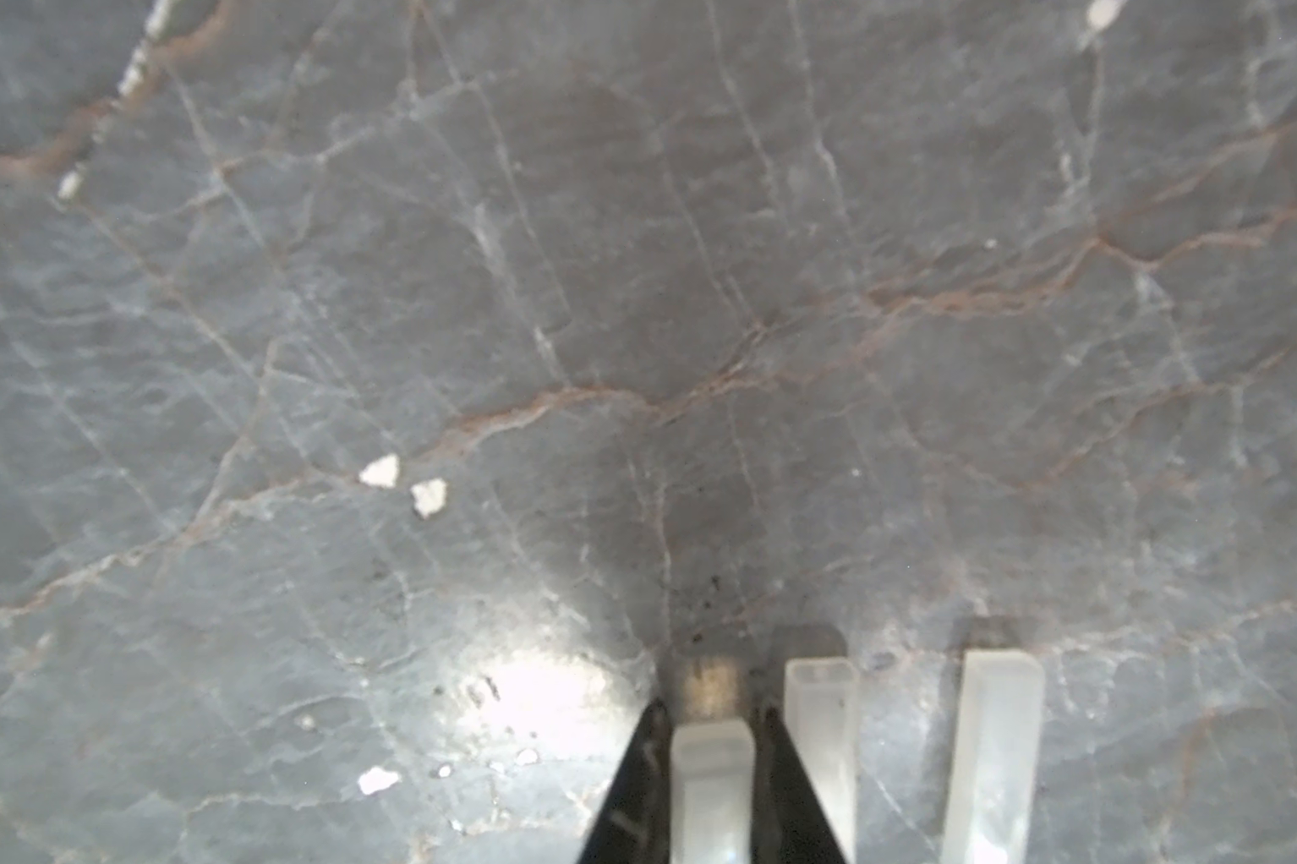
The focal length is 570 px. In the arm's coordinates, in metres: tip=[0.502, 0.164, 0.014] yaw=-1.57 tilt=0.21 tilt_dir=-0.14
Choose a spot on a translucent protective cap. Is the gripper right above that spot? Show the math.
Translucent protective cap: at (711, 784)
Spot straight below the gripper: (722, 731)
Error right in the image ≈ -0.002 m
Error up in the image ≈ 0.005 m (measured in the arm's xy plane; from this camera angle, the point appears below the landing spot)
Image right, in the arm's axes = (cos(yaw), sin(yaw)) = (cos(-1.57), sin(-1.57)) = (0.001, -1.000)
Image up, in the arm's axes = (-sin(yaw), cos(yaw)) = (1.000, 0.001)
Move = error right × image right + error up × image up = -0.002 × (0.001, -1.000) + 0.005 × (1.000, 0.001) = (0.005, 0.002) m
New position = tip + move = (0.502, 0.164) + (0.005, 0.002) = (0.507, 0.166) m
Distance to move = √(0.005² + 0.002²) = 0.005 m
Lined up (within 0.02 m)? 0.005 < 0.02, so yes
